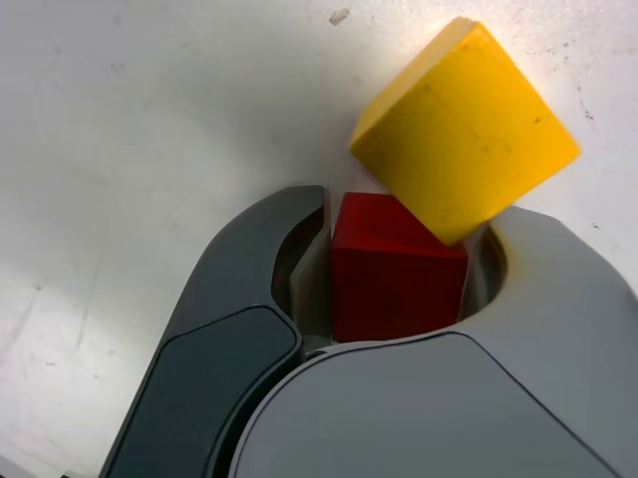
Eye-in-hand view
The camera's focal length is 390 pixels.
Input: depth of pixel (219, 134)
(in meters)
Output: 0.136 meters
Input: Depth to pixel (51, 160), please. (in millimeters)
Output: 153 millimeters
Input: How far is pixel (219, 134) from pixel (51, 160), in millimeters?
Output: 74 millimeters
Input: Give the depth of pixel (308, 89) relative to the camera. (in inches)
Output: 4.9 inches
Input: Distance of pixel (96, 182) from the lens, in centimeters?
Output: 15.5 centimeters
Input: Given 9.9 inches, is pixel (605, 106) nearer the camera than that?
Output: Yes
